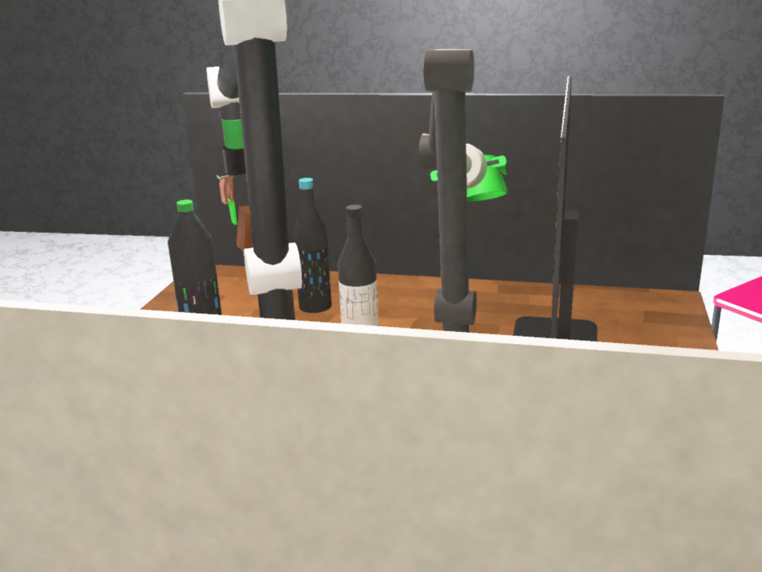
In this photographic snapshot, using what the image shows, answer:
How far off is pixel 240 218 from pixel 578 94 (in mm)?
870

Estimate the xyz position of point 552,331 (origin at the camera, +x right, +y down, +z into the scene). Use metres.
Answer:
(0.283, 0.075, 1.319)

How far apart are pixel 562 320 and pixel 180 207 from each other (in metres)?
0.783

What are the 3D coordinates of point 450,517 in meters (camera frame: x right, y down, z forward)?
(0.093, 0.311, 1.078)

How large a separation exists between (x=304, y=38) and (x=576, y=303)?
123.77 inches

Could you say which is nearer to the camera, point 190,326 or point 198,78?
point 190,326

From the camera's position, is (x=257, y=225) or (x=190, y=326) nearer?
(x=190, y=326)

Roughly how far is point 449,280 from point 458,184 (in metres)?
0.183

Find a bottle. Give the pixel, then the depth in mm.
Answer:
(312, 253), 1765 mm

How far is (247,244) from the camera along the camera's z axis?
2.032 meters

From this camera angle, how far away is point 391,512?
1098 millimetres

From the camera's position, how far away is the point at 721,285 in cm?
413.9

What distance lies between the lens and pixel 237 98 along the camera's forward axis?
1.844 m

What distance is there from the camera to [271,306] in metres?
1.562

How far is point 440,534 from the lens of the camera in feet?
3.589

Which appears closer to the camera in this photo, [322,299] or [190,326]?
[190,326]

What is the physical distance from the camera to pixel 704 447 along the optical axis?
951mm

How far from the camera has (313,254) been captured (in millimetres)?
1766
